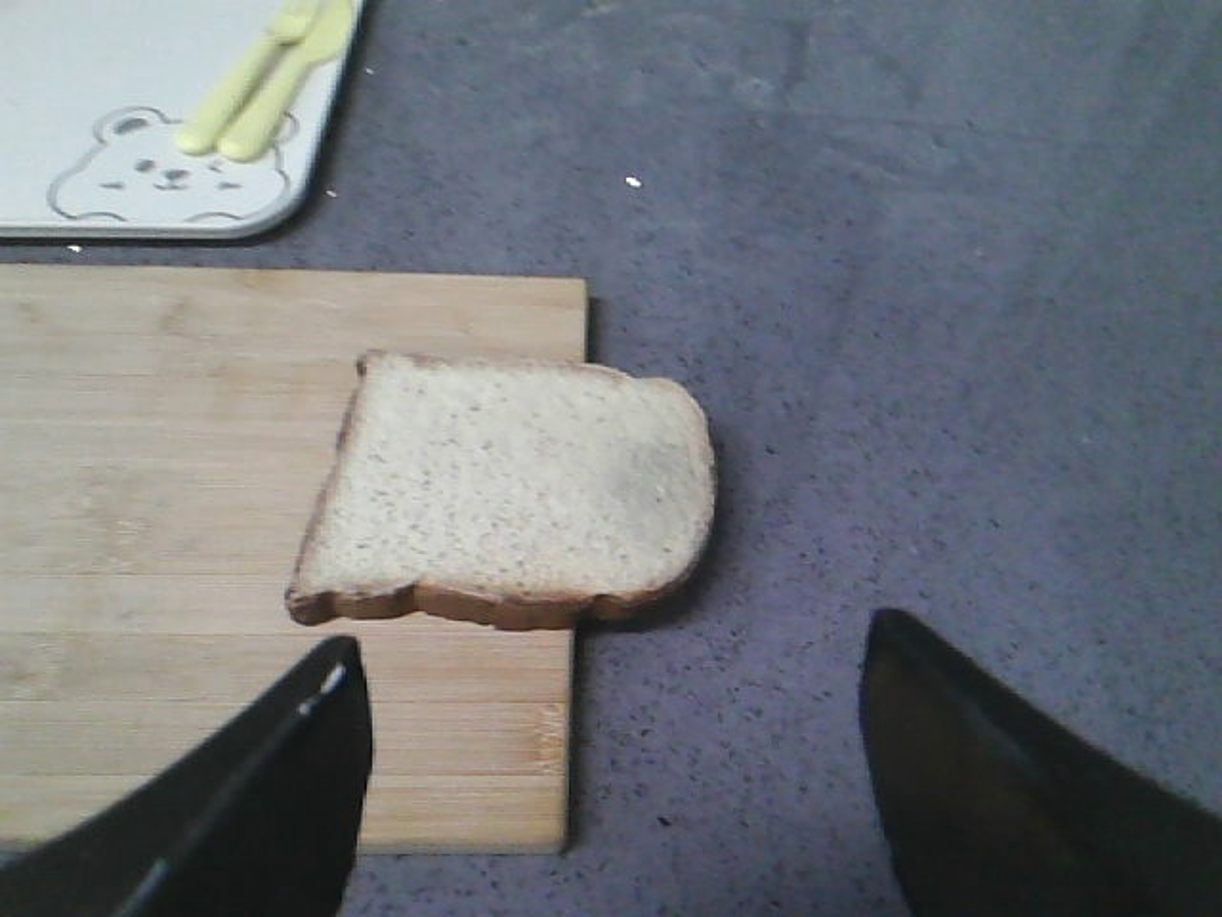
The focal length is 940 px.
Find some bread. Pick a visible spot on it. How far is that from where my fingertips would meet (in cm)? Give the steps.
Where the fingertips would meet: pixel (629, 694), depth ≈ 11.7 cm
Bread: pixel (516, 495), depth ≈ 32.7 cm
Ahead = object depth − fingertip depth = 32.7 − 11.7 = 21.0 cm
Right of the fingertips ≈ -3.4 cm
Down from the fingertips ≈ -1.1 cm
Straight-line distance = √(ahead² + right² + down²) = √(21.0² + (-3.4)² + (-1.1)²) = 21.3 cm
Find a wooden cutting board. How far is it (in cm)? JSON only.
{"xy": [172, 396], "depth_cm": 37.1}
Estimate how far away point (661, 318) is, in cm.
42.6
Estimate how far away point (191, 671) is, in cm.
30.4
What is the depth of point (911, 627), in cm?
10.8
